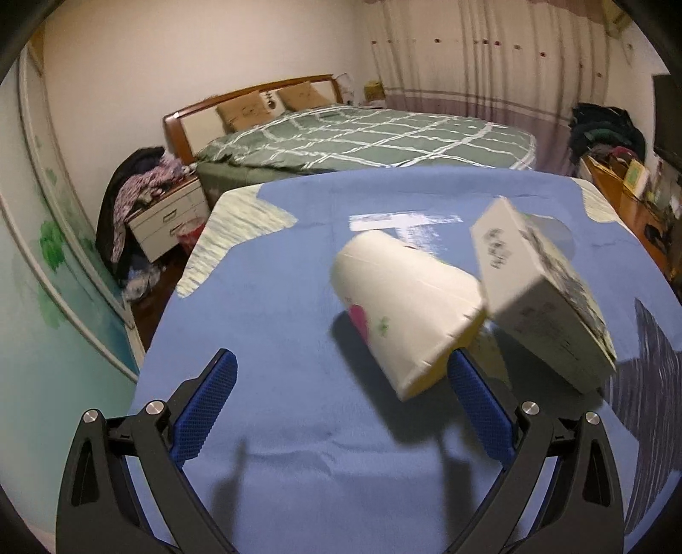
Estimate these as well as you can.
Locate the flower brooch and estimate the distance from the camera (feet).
No flower brooch in this image
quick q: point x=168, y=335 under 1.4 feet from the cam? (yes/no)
Yes
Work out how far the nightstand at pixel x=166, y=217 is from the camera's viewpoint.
~4.8 feet
